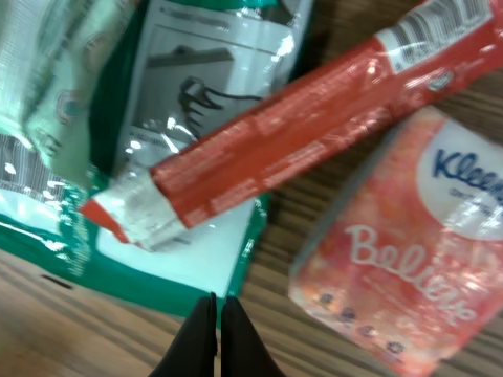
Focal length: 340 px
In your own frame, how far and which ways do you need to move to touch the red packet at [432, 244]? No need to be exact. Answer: right: 0.06 metres / up: 0.02 metres / forward: 0.01 metres
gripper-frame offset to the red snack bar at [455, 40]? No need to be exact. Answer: right: 0.07 metres / up: 0.07 metres / forward: 0.03 metres
